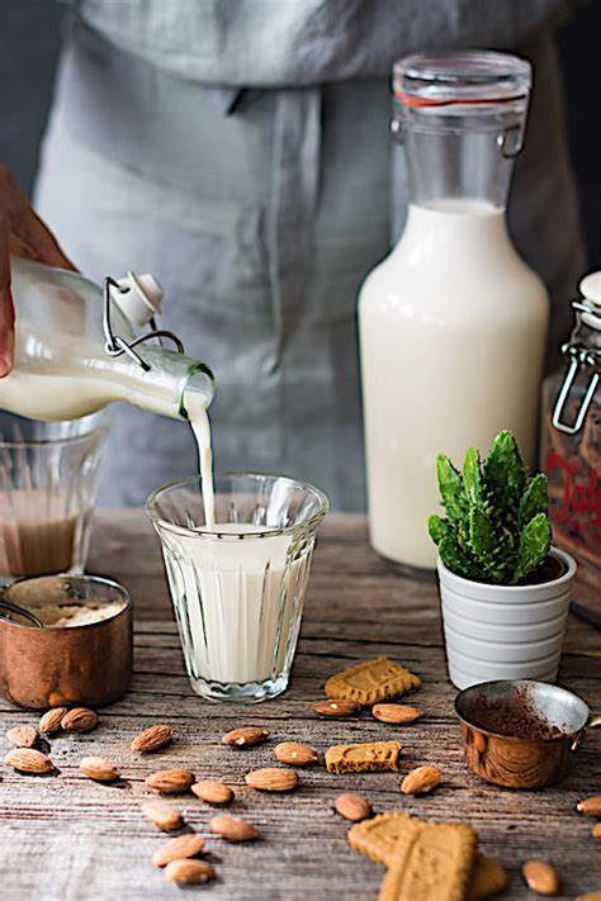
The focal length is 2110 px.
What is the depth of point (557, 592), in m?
0.941
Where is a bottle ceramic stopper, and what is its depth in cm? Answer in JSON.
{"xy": [140, 297], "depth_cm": 98.2}
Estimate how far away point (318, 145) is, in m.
1.164
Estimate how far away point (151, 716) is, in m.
0.942
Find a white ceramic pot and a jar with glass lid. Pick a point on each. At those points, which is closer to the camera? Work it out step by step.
White ceramic pot: pixel (505, 626), depth ≈ 94.3 cm
Jar with glass lid: pixel (450, 294), depth ≈ 104.0 cm
Depths: 94.3 < 104.0
Answer: white ceramic pot
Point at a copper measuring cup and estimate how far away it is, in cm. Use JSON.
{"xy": [515, 748], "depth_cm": 87.4}
